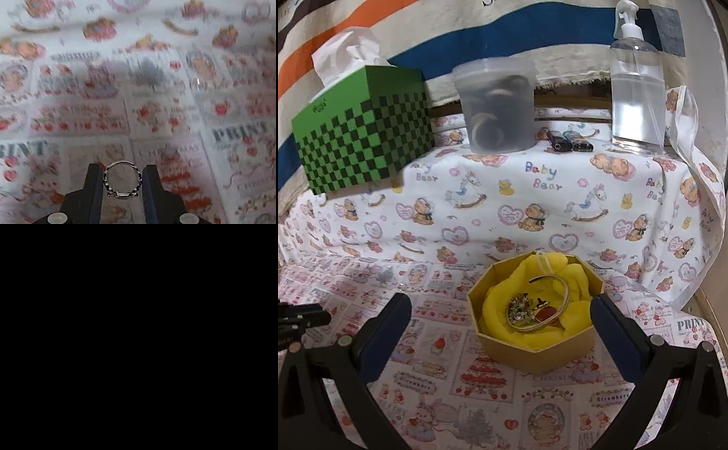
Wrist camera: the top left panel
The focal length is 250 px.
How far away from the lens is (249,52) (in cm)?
25.4

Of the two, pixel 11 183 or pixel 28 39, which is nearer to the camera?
pixel 11 183

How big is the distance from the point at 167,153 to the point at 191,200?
0.04 meters

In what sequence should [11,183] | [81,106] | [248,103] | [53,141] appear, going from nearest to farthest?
[11,183] < [53,141] < [81,106] < [248,103]

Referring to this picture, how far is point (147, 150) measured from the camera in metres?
0.17

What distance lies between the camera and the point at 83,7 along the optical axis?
0.609ft

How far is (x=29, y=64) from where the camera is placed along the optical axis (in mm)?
211

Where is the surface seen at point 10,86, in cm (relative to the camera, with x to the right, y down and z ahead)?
(-10.9, -2.2, 19.4)

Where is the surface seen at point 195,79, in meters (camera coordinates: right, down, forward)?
(0.053, -0.029, 0.221)

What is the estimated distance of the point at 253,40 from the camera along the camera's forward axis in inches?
10.04

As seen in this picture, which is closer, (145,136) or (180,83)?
(145,136)

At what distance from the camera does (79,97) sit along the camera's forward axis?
0.633 feet

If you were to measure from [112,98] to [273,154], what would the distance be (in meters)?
0.14

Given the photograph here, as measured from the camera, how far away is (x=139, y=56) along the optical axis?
0.23 metres

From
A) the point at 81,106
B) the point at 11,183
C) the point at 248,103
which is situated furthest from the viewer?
the point at 248,103

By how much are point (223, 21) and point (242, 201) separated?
0.549 ft

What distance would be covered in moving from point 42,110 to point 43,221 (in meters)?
0.12

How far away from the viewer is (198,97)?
0.21m

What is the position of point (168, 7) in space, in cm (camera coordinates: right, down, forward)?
(2.7, -9.0, 20.2)

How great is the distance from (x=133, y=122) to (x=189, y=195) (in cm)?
6.6

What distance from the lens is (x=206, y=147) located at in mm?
180

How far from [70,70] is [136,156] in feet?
0.32

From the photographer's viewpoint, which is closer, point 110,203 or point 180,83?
point 110,203
